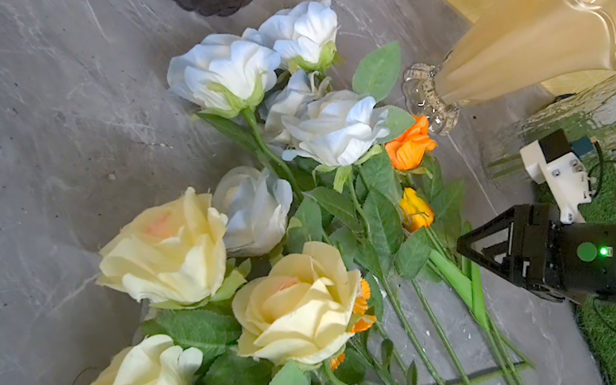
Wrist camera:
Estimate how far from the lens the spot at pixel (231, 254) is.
0.310 metres

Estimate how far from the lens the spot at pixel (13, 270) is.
0.283 metres

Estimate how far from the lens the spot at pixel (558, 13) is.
0.337 metres

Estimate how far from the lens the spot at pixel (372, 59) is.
0.367 metres

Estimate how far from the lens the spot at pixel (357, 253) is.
0.393 metres

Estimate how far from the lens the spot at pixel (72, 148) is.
0.316 metres

